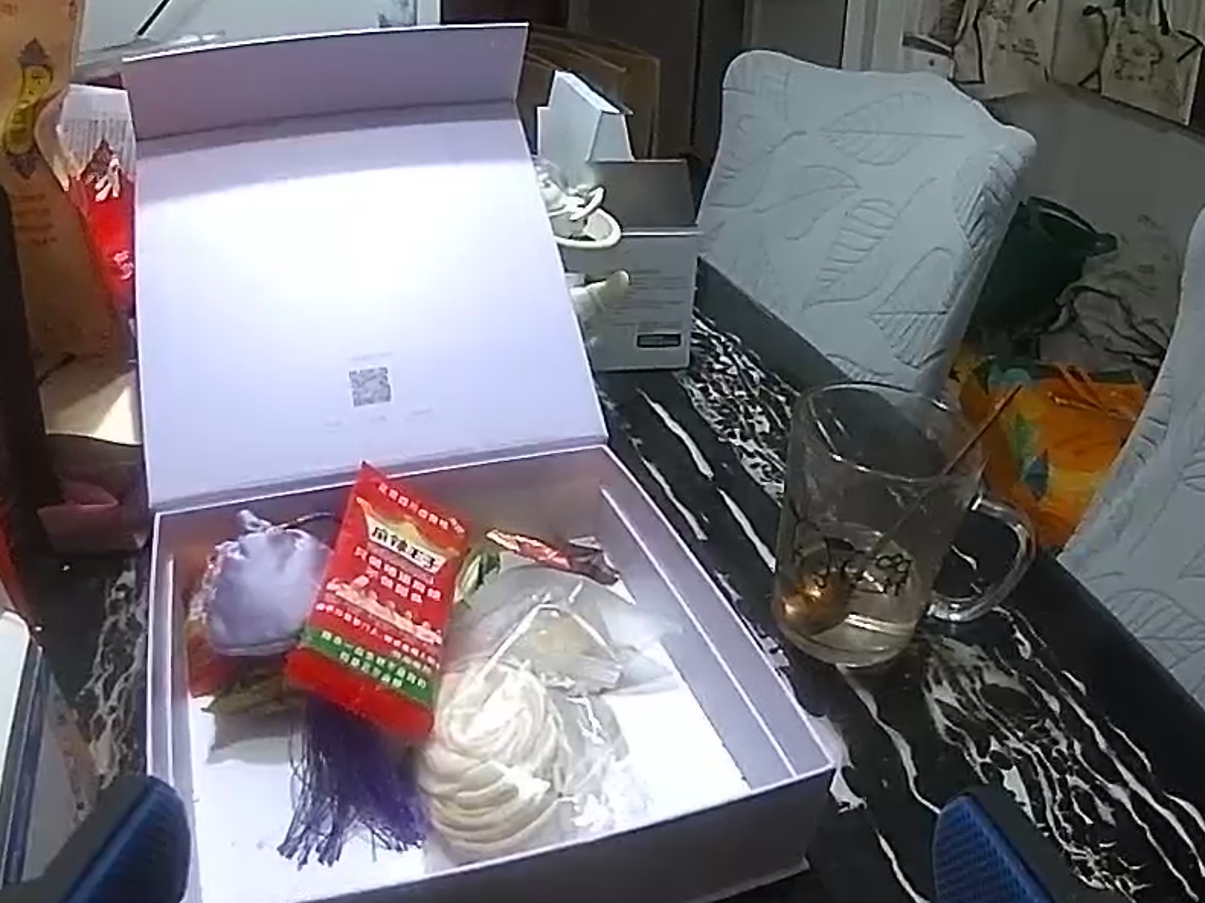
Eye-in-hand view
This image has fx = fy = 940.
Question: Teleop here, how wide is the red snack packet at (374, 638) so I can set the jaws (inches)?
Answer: 2 in

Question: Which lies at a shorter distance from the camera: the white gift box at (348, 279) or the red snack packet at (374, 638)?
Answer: the red snack packet

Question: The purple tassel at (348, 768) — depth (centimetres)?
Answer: 34 cm

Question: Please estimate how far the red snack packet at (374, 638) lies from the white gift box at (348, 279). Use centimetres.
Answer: 20 cm

